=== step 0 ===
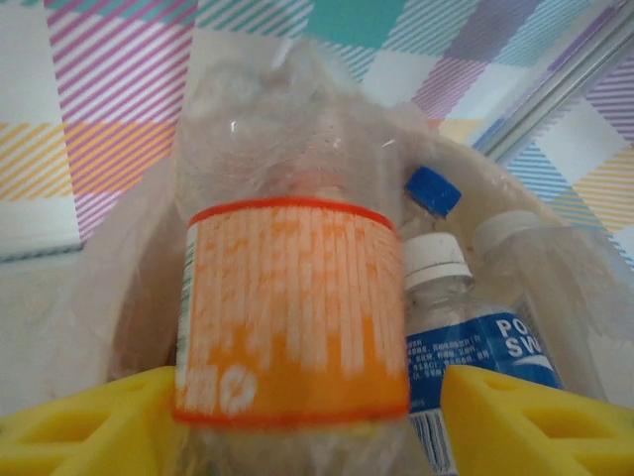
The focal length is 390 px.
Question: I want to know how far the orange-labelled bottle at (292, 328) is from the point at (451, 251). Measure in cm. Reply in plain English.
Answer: 11.8 centimetres

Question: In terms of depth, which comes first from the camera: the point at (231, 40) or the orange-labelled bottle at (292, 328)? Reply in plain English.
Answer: The nearer one is the orange-labelled bottle at (292, 328).

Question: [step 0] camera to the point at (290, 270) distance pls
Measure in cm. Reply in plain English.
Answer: Roughly 7.4 centimetres.

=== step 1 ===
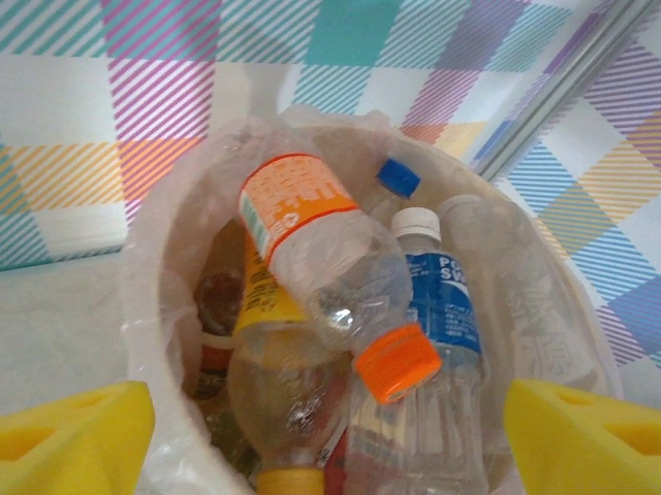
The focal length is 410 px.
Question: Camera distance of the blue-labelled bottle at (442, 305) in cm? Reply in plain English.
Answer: The depth is 19.9 centimetres.

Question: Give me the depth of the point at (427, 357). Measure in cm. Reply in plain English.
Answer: 15.2 centimetres from the camera.

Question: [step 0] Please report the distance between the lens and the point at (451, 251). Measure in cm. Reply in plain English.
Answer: Around 16.9 centimetres.

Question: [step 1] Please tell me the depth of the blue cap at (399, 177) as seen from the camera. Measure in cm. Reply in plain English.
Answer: I'd estimate 29.7 centimetres.

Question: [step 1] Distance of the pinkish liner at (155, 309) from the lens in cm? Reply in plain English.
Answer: Its depth is about 17.2 centimetres.

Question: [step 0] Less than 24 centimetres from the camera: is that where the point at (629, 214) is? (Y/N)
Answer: N.

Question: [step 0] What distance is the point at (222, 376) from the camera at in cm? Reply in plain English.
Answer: It's 6.9 centimetres away.

